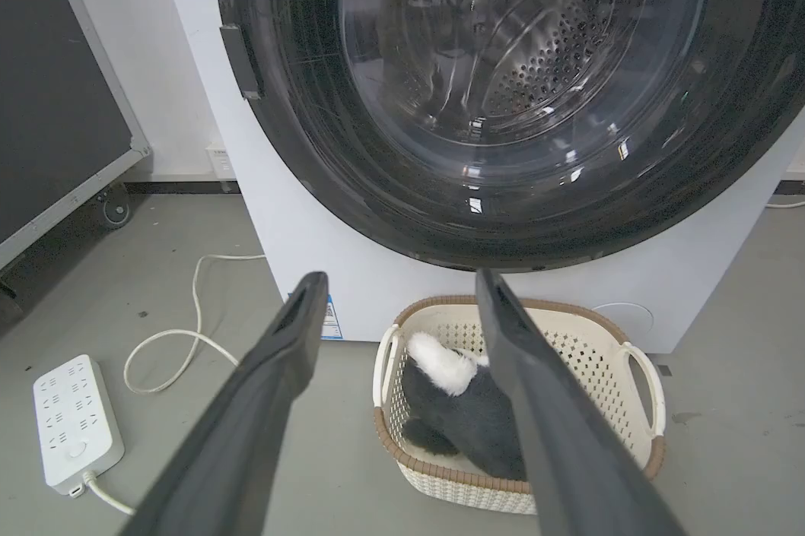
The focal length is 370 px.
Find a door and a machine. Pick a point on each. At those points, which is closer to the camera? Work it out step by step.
Door: at (354, 171), depth ≈ 37.8 cm
Machine: at (292, 247), depth ≈ 49.4 cm
Compare the depths: 37.8 < 49.4
Closer: door
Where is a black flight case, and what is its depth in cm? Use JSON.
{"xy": [3, 147], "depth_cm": 68.0}
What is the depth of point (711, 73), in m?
0.291
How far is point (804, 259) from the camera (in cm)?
73.5
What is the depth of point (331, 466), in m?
0.494
